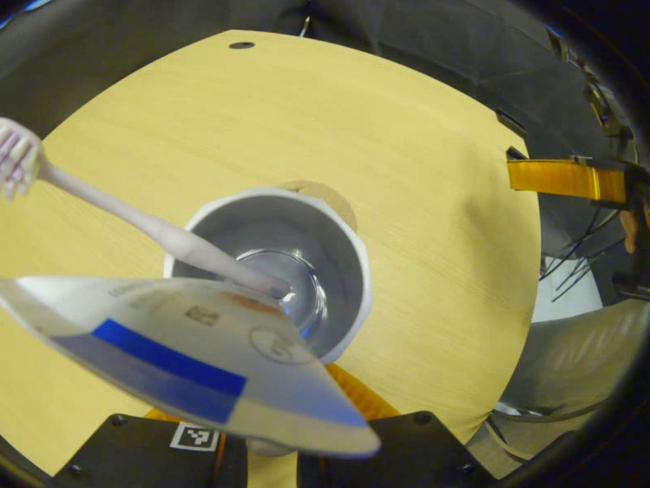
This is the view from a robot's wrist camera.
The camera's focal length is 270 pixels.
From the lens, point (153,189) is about 9 in away.
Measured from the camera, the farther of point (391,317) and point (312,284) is point (391,317).
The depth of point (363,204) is 9 in.
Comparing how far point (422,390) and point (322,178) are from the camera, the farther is point (322,178).
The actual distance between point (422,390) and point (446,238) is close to 6 in.
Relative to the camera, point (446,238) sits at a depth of 10 in.
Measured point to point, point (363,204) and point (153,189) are 8 in apart.
